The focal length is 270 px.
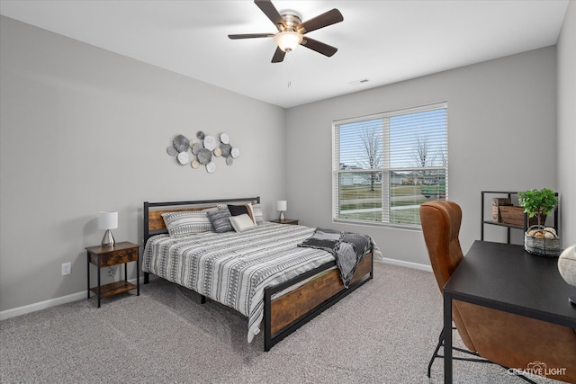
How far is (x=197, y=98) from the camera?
4.07 m

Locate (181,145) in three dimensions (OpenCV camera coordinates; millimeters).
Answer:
(-1514, -665, 3865)

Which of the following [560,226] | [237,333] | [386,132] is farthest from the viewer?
[386,132]

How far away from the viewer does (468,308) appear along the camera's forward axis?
1.31m

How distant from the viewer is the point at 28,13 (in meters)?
2.49

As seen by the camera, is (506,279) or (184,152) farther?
(184,152)

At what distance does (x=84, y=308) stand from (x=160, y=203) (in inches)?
55.1

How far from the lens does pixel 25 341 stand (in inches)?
86.2

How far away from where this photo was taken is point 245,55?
325 cm

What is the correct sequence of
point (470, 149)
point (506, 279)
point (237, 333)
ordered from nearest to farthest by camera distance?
point (506, 279) → point (237, 333) → point (470, 149)

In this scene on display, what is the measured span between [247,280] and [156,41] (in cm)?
272

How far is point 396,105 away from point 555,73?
172cm

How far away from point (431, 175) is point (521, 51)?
1720 mm

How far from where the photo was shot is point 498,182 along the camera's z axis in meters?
3.34

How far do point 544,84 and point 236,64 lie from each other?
11.7 feet

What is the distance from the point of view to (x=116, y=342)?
2.18 meters

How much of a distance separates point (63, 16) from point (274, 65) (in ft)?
7.08

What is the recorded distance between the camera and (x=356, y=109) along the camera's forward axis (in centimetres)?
455

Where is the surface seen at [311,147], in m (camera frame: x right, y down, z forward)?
(0.45, -0.85, 5.17)

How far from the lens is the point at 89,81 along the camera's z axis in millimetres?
3064

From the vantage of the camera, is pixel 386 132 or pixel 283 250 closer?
pixel 283 250

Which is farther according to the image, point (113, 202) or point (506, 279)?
point (113, 202)

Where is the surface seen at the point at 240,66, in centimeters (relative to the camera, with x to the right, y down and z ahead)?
(-62, -164, 358)
